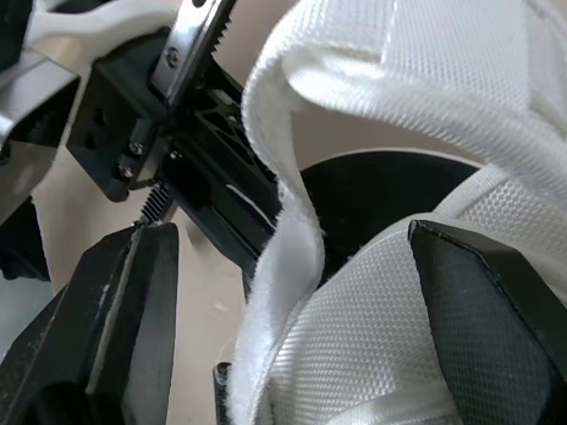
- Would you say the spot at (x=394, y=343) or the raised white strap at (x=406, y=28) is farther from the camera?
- The spot at (x=394, y=343).
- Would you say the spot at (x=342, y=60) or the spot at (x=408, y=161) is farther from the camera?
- The spot at (x=408, y=161).
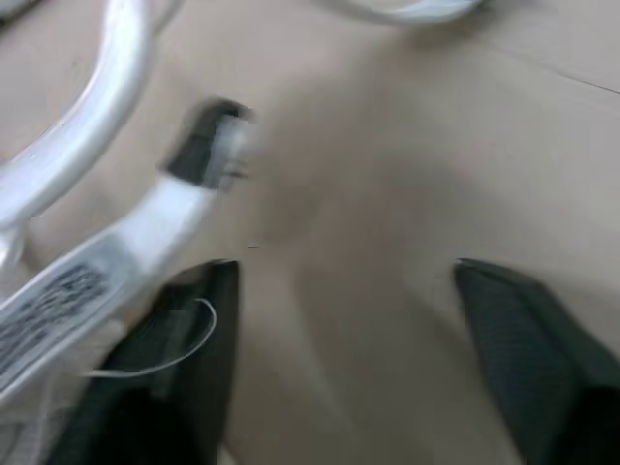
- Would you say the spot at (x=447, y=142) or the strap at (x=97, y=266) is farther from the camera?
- The spot at (x=447, y=142).
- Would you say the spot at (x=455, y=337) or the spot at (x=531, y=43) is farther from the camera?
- The spot at (x=531, y=43).
